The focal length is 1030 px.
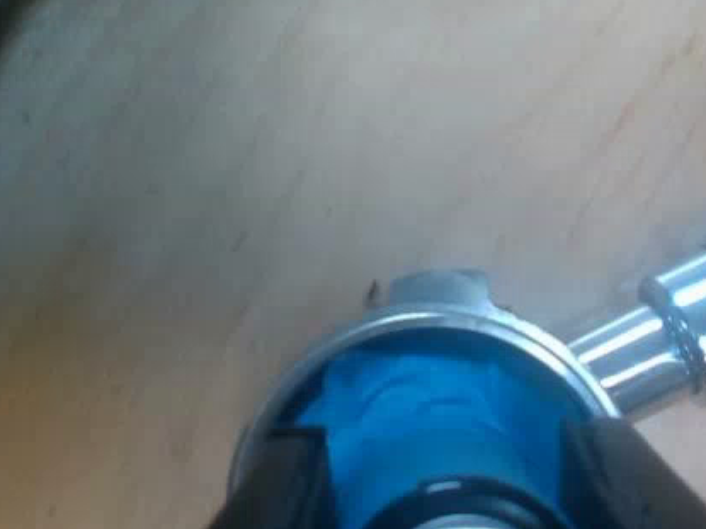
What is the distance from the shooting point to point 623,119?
0.189 meters

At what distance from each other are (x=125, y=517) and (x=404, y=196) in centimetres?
7.4

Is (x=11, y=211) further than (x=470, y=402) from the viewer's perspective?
Yes

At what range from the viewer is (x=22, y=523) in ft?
0.589

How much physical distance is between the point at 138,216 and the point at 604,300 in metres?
0.085

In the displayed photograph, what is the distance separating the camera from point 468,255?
186mm

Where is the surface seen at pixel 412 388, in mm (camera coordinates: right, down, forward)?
(8, 16, 135)

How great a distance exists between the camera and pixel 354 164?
0.187 metres

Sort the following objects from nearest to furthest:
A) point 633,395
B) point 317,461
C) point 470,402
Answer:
1. point 317,461
2. point 470,402
3. point 633,395

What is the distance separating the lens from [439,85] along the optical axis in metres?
0.189

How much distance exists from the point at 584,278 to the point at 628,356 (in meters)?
0.021

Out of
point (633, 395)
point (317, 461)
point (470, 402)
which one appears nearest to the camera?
point (317, 461)

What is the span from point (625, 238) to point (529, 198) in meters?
0.019

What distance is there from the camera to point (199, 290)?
0.184 m

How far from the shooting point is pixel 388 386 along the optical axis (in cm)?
13.6

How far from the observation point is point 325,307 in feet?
0.606

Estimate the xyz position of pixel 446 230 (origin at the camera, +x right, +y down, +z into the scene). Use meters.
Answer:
(0.017, -0.006, 0.187)

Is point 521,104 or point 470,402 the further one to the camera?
point 521,104

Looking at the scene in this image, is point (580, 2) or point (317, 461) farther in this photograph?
point (580, 2)

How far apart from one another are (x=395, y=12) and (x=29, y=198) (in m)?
0.073

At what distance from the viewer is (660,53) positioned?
0.191 metres

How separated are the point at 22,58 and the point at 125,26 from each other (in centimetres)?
1.8

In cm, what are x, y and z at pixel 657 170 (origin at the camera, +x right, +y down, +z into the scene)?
(5.6, -1.7, 18.9)
